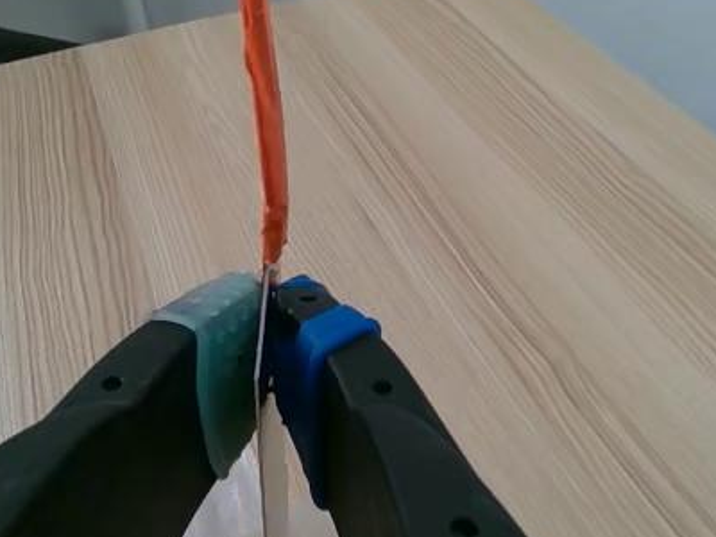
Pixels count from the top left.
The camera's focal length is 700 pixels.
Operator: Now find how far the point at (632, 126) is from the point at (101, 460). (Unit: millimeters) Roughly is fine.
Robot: 510 millimetres.
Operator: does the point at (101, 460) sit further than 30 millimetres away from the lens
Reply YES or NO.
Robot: YES.
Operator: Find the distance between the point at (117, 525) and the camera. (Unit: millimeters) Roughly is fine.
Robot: 80 millimetres.
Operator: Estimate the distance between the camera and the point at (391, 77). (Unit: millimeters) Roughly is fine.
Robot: 565 millimetres.
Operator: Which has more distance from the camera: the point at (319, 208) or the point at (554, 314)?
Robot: The point at (319, 208).
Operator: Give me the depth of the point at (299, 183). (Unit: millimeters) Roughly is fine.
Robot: 475 millimetres.
